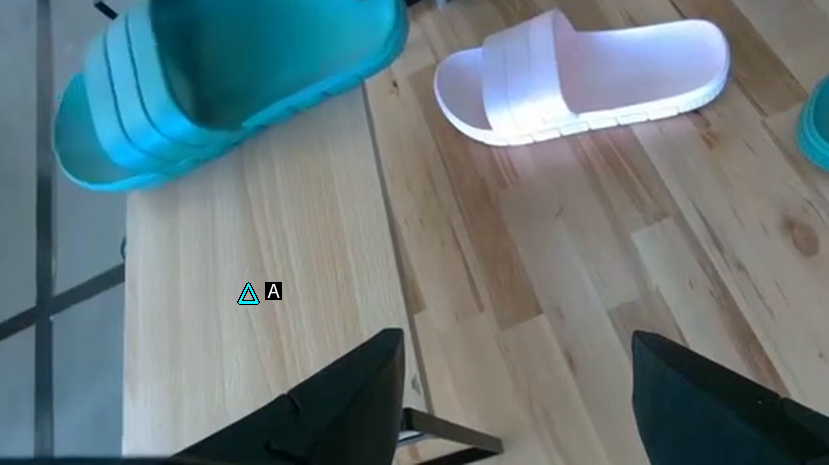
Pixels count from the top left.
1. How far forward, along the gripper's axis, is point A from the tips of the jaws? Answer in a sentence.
Looking down the gripper's axis, the fingertips are behind point A by 8.0 inches.
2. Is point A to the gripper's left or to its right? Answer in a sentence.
Relative to my fingers, point A is on my left.
